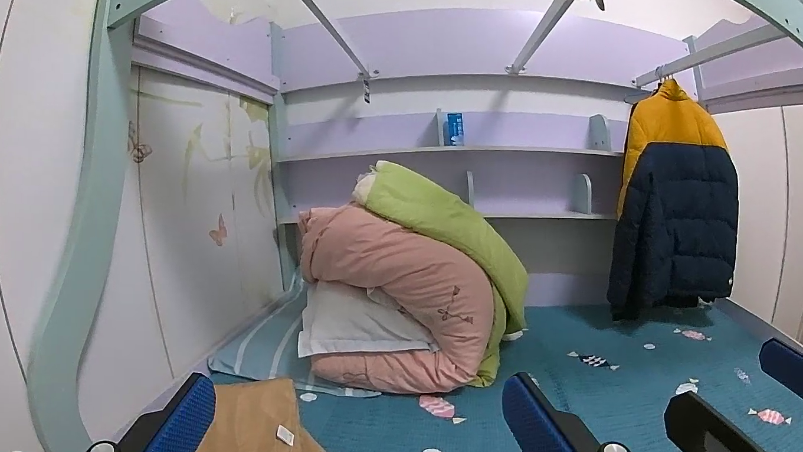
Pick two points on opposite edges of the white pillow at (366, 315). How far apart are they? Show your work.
Physical span ≈ 16.5 cm
Opposite edges: (365, 289), (368, 352)
Span in the image = sqrt((368 - 365)^2 + (352 - 289)^2) = 63 px
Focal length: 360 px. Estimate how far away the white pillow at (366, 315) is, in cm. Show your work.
Distance from the camera = focal length * physical span / span in the image = 360 * 16.5 / 63 = 94.3 cm
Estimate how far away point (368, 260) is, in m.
0.908
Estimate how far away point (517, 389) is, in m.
0.101
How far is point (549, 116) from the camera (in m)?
1.171
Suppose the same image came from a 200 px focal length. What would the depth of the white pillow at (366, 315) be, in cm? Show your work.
Distance from the camera = focal length * physical span / span in the image = 200 * 16.5 / 63 = 52.4 cm
